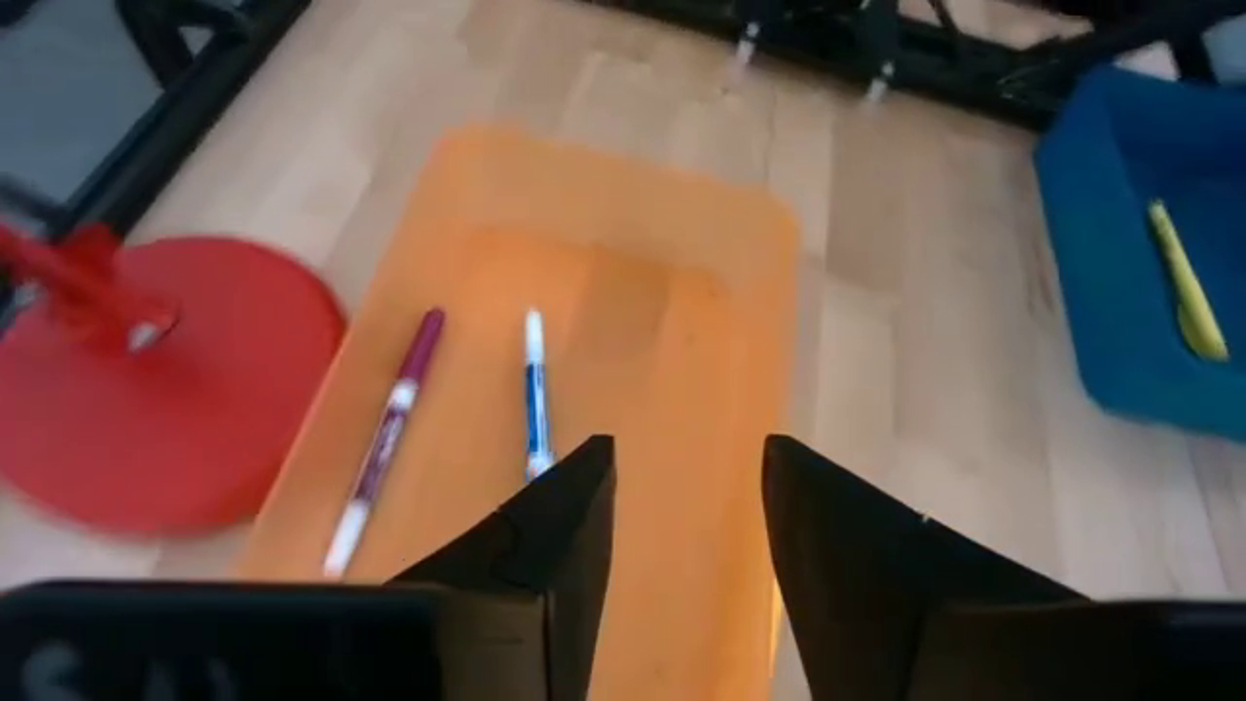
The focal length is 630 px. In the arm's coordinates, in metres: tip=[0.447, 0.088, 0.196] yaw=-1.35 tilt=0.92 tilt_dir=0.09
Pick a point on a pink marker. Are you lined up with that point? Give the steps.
Pink marker: at (390, 439)
Spot straight below the gripper: (581, 637)
Error right in the image: about -0.093 m
Error up in the image: about 0.081 m
Image right, in the arm's axes = (cos(yaw), sin(yaw)) = (cos(-1.35), sin(-1.35)) = (0.219, -0.976)
Image up, in the arm's axes = (-sin(yaw), cos(yaw)) = (0.976, 0.219)
Move = error right * image right + error up * image up = -0.093 * (0.219, -0.976) + 0.081 * (0.976, 0.219) = (0.059, 0.109) m
Target = tip + move = (0.447, 0.088) + (0.059, 0.109) = (0.506, 0.197) m
Distance to move = sqrt(0.059^2 + 0.109^2) = 0.124 m
Lined up (within 0.02 m)? 0.124 >= 0.02, so no
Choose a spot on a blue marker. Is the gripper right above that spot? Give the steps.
Blue marker: at (534, 390)
Spot straight below the gripper: (581, 637)
Error right in the image: about -0.029 m
Error up in the image: about 0.113 m
Image right, in the arm's axes = (cos(yaw), sin(yaw)) = (cos(-1.35), sin(-1.35)) = (0.219, -0.976)
Image up, in the arm's axes = (-sin(yaw), cos(yaw)) = (0.976, 0.219)
Move = error right * image right + error up * image up = -0.029 * (0.219, -0.976) + 0.113 * (0.976, 0.219) = (0.104, 0.053) m
Target = tip + move = (0.447, 0.088) + (0.104, 0.053) = (0.551, 0.141) m
Distance to move = sqrt(0.104^2 + 0.053^2) = 0.117 m
Lined up (within 0.02 m)? 0.117 >= 0.02, so no
